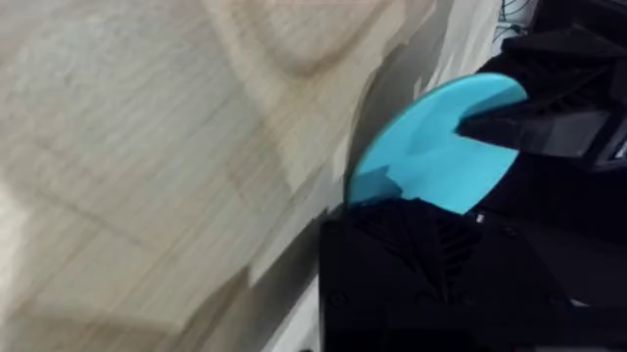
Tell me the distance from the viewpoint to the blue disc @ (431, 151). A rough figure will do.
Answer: approx. 18 cm
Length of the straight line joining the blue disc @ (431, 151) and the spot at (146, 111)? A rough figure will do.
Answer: approx. 15 cm
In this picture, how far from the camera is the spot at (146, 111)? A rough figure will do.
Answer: approx. 7 cm
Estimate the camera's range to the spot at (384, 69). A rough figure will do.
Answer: approx. 18 cm
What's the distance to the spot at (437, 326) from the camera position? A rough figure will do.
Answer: approx. 11 cm
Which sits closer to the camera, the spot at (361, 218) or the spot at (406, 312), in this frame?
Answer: the spot at (406, 312)
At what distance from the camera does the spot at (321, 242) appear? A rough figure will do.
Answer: approx. 16 cm
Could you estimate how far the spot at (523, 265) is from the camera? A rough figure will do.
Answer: approx. 14 cm
